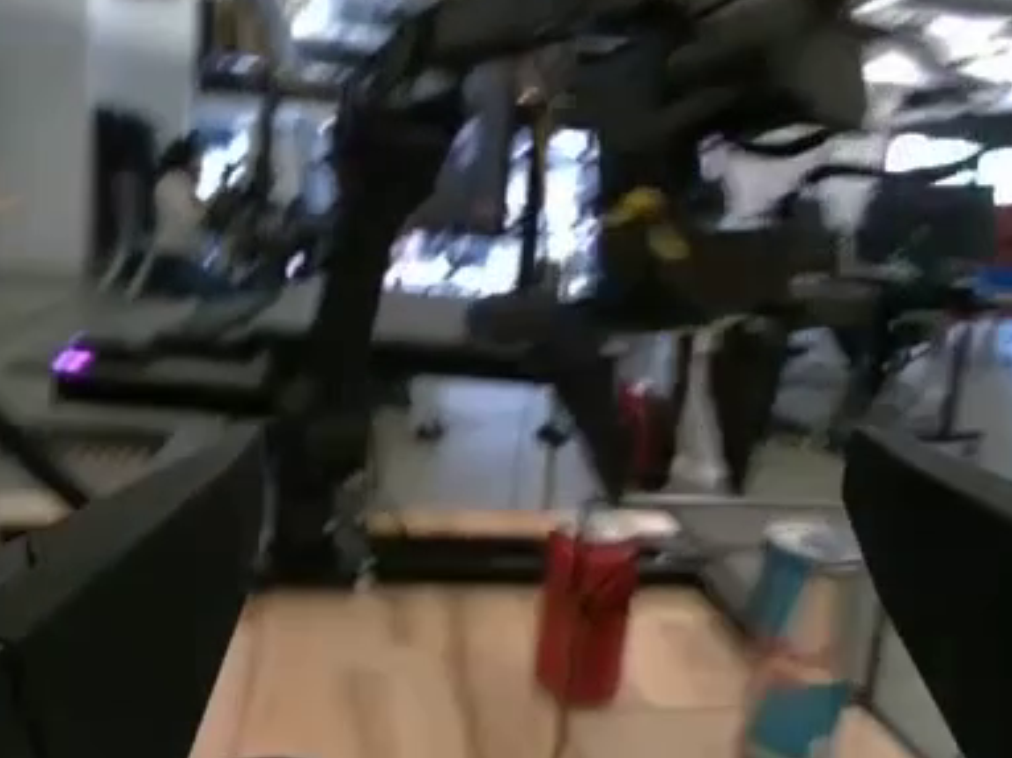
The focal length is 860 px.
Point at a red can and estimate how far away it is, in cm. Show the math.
Location: (587, 555)
Edges: (539, 603), (626, 614)
Apparent size = √((626 - 539)² + (614 - 603)²) = 88 px
Actual size ≈ 6.0 cm
Distance = focal length × actual size / apparent size = 860 × 6.0 / 88 = 58.6 cm
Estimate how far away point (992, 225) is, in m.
4.069
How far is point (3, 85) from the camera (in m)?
4.669
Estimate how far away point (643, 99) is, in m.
0.384
